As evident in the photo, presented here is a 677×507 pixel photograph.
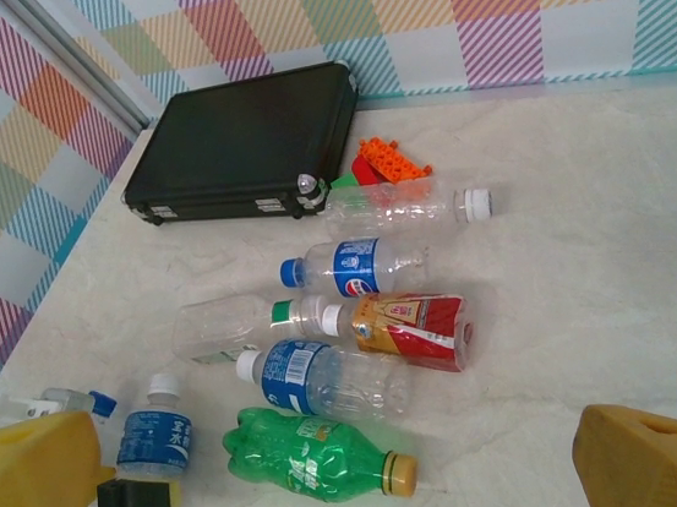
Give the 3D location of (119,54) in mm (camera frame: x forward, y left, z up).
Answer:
(745, 345, 314)

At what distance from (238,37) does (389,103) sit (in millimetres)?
224

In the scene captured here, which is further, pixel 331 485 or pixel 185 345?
pixel 185 345

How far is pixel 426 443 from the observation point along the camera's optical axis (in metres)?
0.400

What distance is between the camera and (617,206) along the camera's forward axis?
44.2 cm

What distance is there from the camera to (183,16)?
25.22 inches

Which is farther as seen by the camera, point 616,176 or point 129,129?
point 129,129

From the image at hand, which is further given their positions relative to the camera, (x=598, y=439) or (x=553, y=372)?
(x=553, y=372)

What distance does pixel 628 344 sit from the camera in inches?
15.01

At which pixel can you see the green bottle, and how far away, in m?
(315, 456), 0.369 m

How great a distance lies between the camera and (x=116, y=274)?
66.3cm

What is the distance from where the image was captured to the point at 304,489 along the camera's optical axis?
0.371 m

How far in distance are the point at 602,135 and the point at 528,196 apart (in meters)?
0.098

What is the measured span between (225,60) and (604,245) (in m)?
0.551

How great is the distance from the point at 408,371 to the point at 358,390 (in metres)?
0.052

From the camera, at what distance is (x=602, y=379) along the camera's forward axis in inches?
14.78

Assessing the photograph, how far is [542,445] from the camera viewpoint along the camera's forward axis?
36.8 centimetres

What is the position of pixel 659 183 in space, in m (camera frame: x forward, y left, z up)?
(0.438, -0.290, 0.064)
